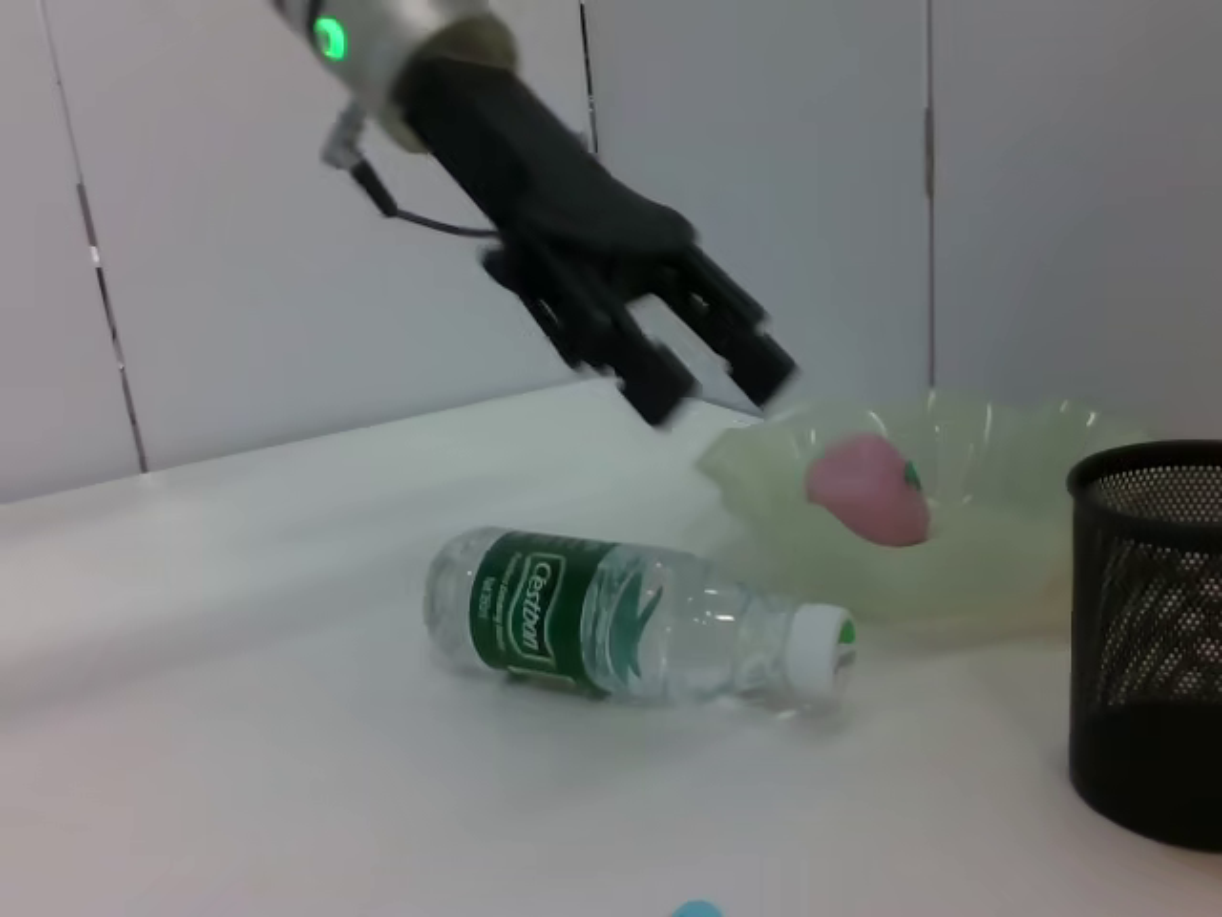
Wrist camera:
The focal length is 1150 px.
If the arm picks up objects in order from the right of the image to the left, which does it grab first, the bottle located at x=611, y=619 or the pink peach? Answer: the pink peach
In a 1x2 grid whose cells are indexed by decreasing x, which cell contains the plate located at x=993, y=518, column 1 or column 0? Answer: column 0
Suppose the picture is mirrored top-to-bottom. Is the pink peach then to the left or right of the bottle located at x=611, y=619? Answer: right
